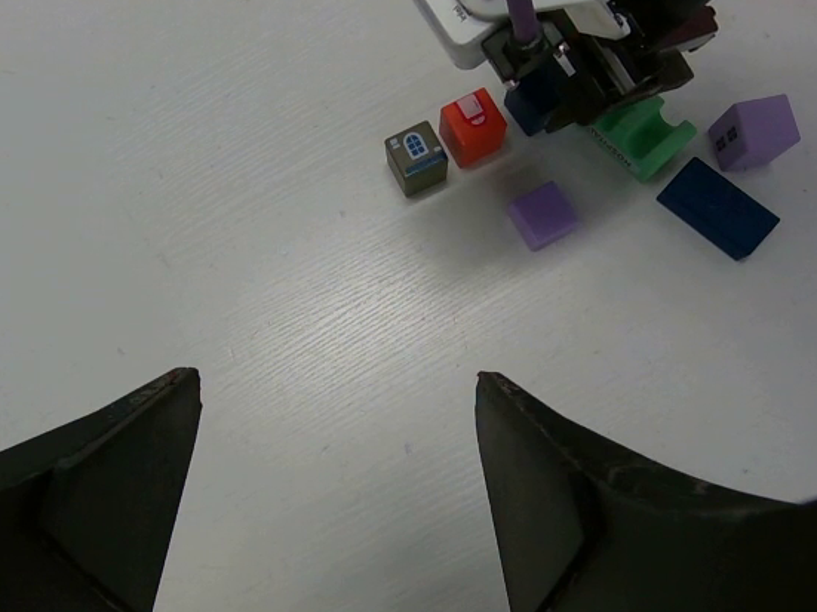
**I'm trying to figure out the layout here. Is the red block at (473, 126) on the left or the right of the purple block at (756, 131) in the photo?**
left

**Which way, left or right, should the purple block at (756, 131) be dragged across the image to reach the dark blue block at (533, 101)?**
left

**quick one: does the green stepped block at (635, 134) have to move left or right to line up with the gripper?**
left

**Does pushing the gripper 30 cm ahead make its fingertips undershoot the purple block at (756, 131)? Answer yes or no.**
no

